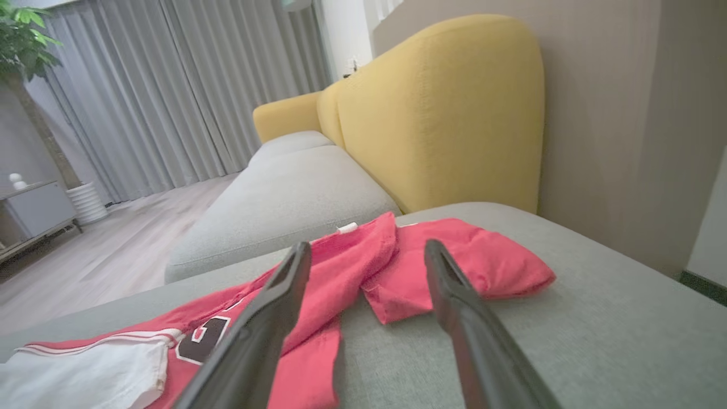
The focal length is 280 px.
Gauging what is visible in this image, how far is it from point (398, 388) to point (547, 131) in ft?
2.182

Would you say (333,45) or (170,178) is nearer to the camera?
(333,45)

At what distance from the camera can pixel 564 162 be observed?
1.995 feet

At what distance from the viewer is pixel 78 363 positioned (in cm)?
23.3

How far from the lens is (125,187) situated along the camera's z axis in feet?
10.382

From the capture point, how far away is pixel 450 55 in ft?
1.696

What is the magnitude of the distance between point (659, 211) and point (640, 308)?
0.470 meters

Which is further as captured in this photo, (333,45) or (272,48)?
(272,48)

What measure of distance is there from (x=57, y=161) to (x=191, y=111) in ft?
4.209

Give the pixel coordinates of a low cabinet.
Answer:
(33, 211)

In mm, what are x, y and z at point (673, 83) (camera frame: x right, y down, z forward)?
(490, -230, 413)

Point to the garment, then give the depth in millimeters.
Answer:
[397,256], 287 millimeters

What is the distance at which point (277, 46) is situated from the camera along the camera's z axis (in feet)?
9.976

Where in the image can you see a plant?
(23,28)

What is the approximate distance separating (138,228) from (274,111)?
57.53 inches

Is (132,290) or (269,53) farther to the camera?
(269,53)

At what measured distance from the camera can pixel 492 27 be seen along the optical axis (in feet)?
1.708

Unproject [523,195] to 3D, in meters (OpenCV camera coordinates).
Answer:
(0.375, -0.077, 0.656)

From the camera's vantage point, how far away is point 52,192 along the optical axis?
211.1 centimetres

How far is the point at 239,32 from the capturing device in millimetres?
2918
